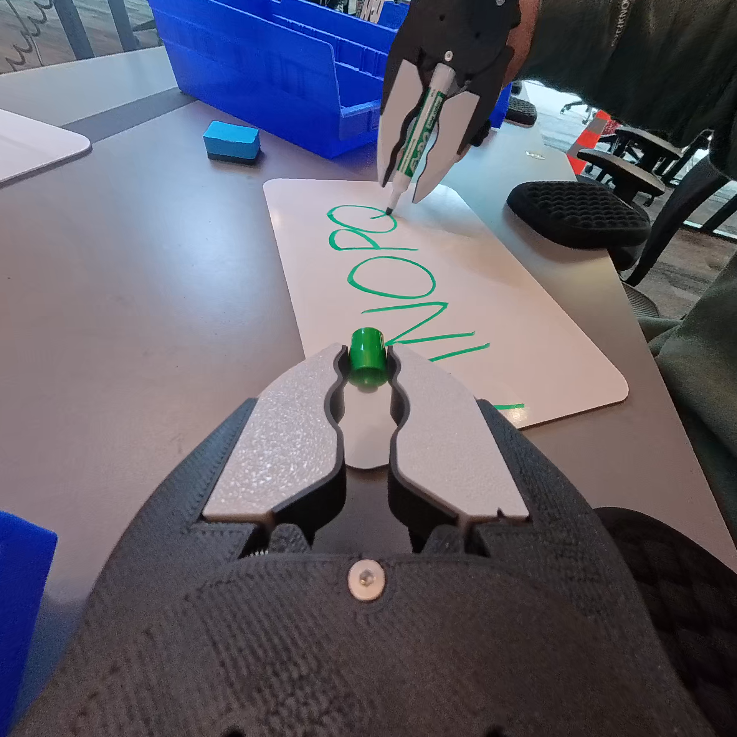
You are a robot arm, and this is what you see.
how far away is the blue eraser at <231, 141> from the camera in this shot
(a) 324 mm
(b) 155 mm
(a)

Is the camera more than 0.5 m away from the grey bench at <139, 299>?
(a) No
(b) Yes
(a)

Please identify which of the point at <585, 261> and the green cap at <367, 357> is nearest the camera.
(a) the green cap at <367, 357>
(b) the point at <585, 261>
(a)

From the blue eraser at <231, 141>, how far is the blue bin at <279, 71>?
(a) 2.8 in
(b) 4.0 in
(b)

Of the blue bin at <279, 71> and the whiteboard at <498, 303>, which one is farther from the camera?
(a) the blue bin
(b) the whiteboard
(a)

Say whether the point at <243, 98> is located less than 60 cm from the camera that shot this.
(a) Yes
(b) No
(a)

